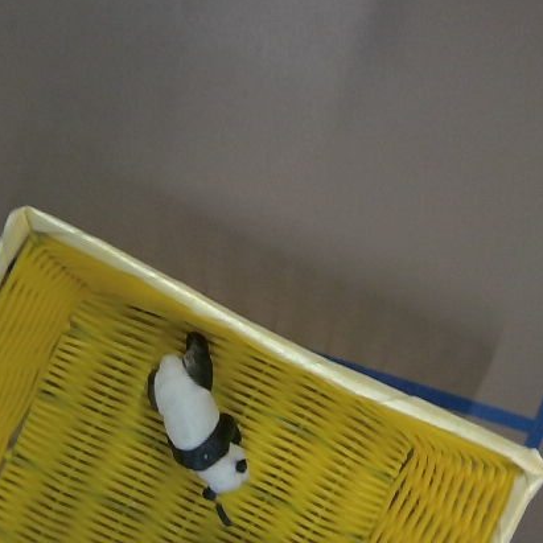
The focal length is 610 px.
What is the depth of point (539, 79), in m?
0.362
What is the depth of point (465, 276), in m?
0.370
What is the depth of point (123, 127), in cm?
34.9
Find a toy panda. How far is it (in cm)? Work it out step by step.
Pixel: (204, 436)
Endpoints: (169, 443), (234, 420)
Span in the image = √((234 - 169)² + (443 - 420)²) = 69 px
True span ≈ 3.8 cm
Depth = focal length × true span / span in the image = 610 × 3.8 / 69 = 33.6 cm
